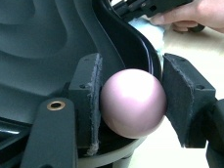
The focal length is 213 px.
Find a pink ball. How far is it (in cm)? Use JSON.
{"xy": [133, 103], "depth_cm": 8.8}
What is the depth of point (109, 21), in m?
0.192
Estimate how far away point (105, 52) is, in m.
0.178
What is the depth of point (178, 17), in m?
0.286
